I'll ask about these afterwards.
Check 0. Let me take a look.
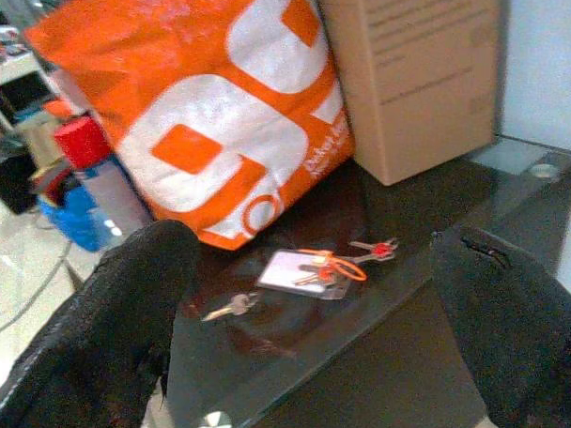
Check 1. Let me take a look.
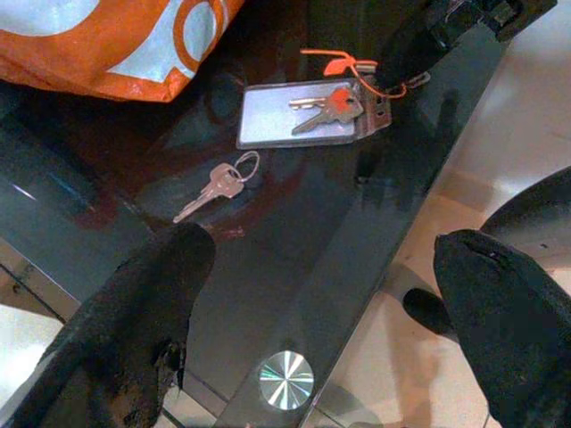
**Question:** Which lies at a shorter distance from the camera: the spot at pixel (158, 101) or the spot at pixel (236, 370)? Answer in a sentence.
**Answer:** The closer one is the spot at pixel (236, 370).

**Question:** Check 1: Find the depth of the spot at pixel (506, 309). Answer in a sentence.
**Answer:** The camera is 7.2 cm from the spot at pixel (506, 309).

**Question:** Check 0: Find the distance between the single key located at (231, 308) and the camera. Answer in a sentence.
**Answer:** I'd estimate 43.2 cm.

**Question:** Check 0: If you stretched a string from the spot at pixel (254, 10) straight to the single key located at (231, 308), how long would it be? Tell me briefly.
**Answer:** Around 31.9 cm.

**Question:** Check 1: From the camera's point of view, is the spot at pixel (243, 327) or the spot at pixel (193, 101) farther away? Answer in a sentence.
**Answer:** The spot at pixel (193, 101) is further.

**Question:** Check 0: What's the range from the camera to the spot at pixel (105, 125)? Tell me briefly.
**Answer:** About 41.2 cm.

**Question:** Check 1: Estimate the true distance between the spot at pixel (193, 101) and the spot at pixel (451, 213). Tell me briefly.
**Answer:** Estimated: 66.0 cm.

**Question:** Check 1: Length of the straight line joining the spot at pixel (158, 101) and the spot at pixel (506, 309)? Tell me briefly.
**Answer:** Roughly 27.2 cm.

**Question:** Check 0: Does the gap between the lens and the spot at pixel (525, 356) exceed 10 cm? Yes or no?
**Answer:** no

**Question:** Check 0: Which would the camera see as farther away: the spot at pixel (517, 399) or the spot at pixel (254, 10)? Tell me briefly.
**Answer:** Farther: the spot at pixel (254, 10)

